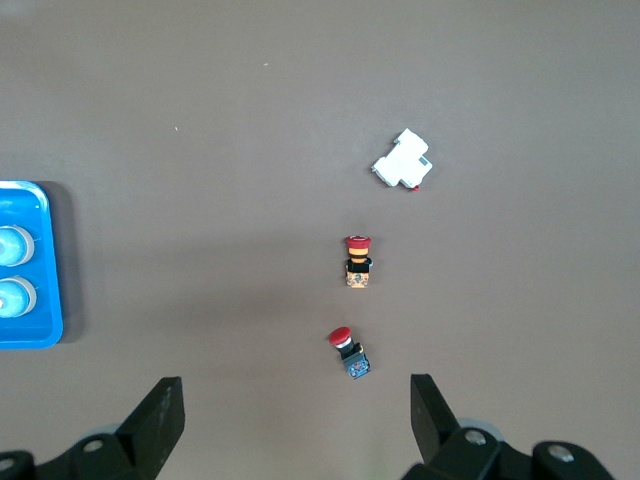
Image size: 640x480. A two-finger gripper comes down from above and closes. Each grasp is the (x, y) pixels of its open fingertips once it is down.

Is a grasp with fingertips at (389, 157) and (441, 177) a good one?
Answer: No

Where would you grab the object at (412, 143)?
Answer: [[395, 131], [408, 189]]

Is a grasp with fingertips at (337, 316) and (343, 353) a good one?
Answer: No

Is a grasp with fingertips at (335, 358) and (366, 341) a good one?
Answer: Yes

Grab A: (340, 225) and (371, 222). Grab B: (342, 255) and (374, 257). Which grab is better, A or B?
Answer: B

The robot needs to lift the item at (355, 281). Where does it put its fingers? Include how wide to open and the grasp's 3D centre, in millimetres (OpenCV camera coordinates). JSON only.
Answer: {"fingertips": [[340, 260], [376, 260]], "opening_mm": 57, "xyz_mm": [57, 30, 614]}

